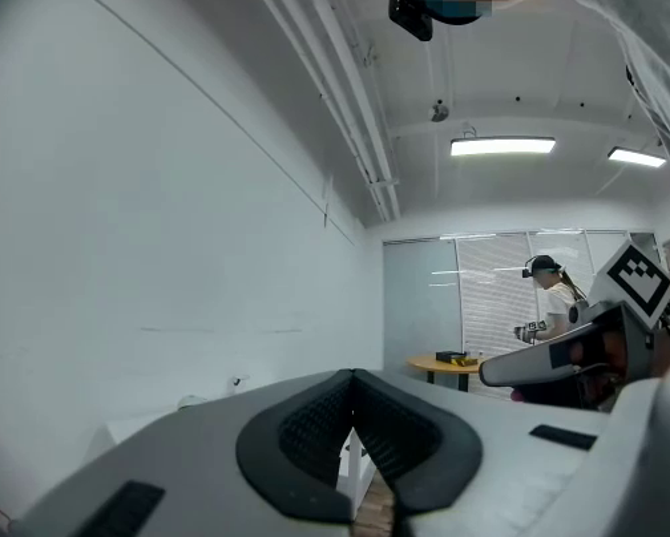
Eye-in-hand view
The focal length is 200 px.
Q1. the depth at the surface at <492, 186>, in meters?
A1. 2.443 m.

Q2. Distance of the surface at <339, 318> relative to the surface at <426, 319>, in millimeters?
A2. 1245 mm.

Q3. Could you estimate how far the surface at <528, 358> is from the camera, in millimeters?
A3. 104 mm.

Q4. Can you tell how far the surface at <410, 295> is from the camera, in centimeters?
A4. 260.6 cm.

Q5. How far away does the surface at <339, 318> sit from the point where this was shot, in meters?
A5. 1.987 m.

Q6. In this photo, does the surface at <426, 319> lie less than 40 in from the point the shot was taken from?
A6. No.

